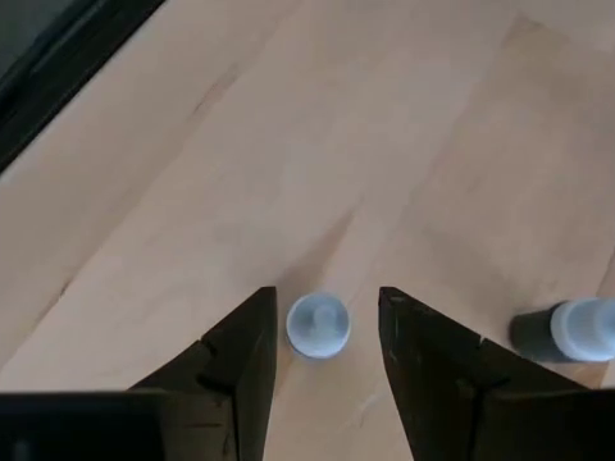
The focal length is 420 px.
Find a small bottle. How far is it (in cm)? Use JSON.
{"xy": [588, 331], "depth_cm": 11.4}
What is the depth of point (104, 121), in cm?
16.7
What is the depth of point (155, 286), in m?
0.147
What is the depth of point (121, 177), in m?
0.160
